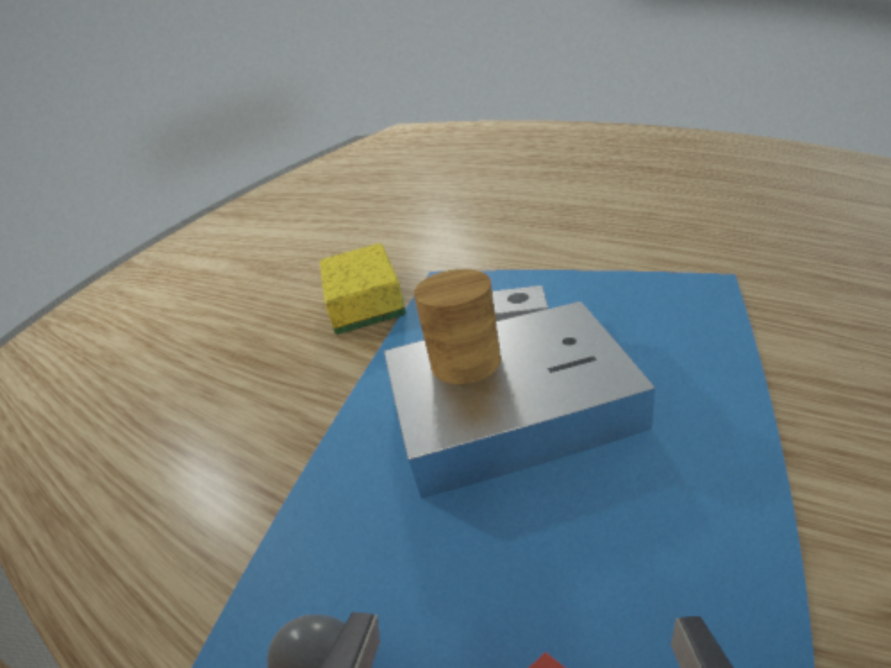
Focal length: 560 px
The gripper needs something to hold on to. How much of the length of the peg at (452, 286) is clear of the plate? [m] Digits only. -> 0.05
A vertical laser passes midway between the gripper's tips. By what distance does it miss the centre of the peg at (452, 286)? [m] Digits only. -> 0.19
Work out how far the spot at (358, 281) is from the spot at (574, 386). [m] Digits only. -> 0.23
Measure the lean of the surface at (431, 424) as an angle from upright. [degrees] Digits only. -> 90
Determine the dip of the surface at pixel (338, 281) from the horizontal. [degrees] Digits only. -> 0
